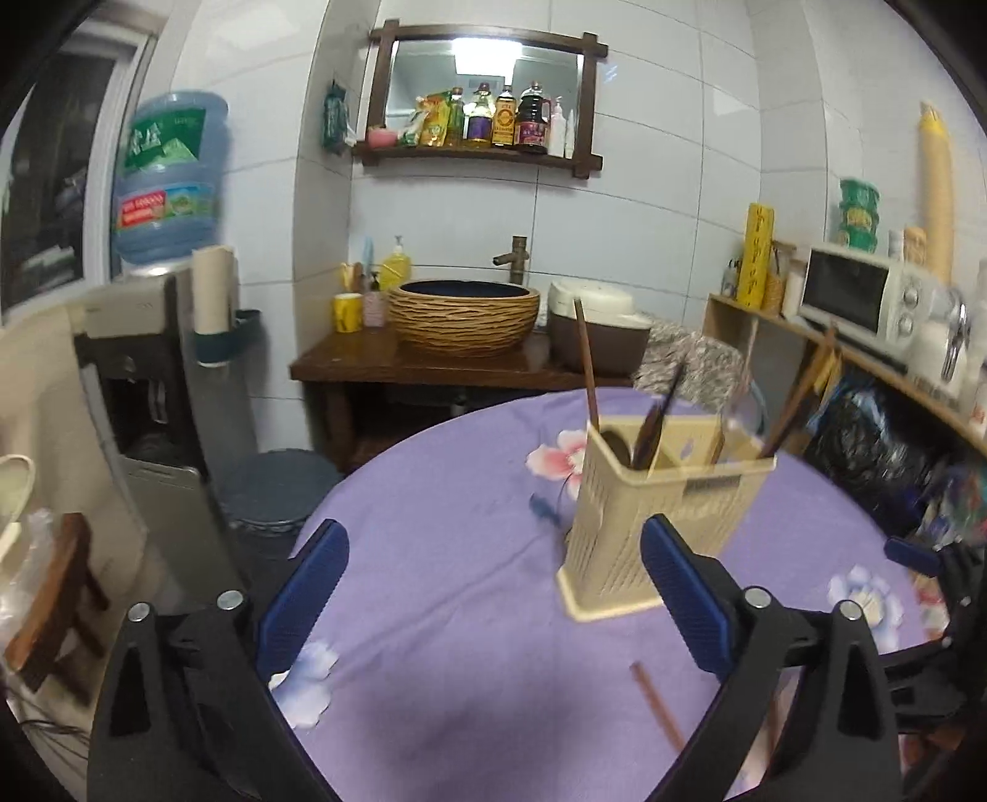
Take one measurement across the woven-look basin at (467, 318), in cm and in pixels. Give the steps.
True size ~ 34.7 cm
Edge pixels: (390, 317), (535, 317)
Size in the image = 535 - 390 = 145 px
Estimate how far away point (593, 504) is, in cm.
25.1
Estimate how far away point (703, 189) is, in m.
1.038
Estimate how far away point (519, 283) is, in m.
1.109
